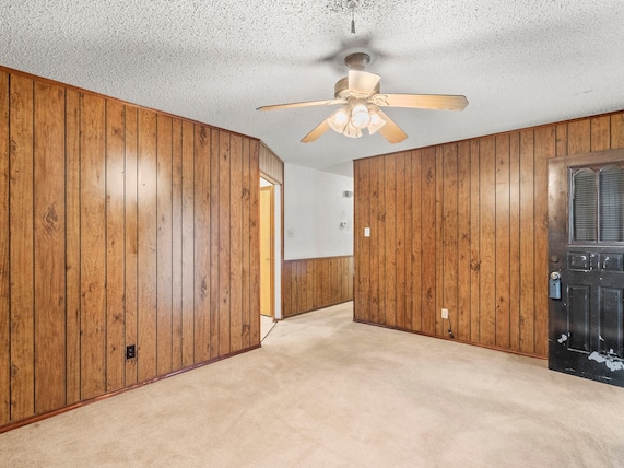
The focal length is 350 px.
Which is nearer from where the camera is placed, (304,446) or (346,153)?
(304,446)

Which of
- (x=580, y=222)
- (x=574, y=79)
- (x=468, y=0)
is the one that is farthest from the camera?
(x=580, y=222)

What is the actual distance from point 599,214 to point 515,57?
1.79 m

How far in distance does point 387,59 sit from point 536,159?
7.65ft

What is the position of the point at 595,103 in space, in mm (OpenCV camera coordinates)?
(2362, -1090, 2922)

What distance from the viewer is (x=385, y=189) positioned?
478cm

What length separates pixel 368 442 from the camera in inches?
83.2

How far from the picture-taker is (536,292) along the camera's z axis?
3568 mm

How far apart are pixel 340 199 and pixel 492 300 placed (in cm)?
319

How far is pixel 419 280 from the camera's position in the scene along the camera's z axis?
14.6ft

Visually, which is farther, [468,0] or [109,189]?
[109,189]

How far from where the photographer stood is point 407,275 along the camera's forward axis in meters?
4.56

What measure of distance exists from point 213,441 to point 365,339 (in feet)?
7.91

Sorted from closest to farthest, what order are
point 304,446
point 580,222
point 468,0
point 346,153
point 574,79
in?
1. point 468,0
2. point 304,446
3. point 574,79
4. point 580,222
5. point 346,153

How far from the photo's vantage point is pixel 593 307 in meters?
3.05

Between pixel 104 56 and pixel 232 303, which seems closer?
pixel 104 56

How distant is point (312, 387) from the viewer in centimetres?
286

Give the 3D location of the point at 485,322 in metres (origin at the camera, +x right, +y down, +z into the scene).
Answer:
(1.94, 0.98, 3.92)

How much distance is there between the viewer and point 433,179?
4.32 meters

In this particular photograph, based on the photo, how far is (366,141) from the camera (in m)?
4.06

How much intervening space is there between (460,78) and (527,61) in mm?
392

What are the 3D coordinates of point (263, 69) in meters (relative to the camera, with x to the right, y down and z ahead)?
(-0.31, -1.07, 2.28)

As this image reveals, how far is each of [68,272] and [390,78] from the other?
2677 millimetres
